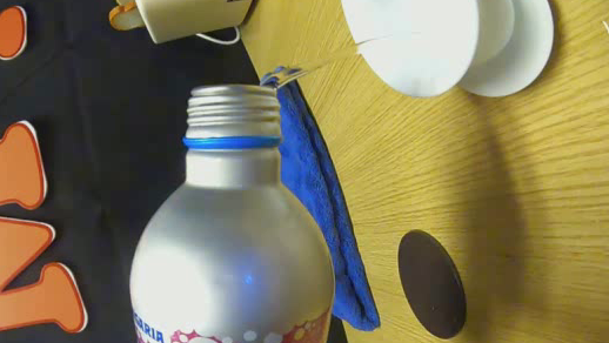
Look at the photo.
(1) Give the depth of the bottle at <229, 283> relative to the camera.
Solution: roughly 3.2 inches
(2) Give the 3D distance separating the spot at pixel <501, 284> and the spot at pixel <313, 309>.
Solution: roughly 6.9 inches
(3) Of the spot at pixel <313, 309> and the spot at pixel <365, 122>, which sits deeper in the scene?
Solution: the spot at pixel <365, 122>
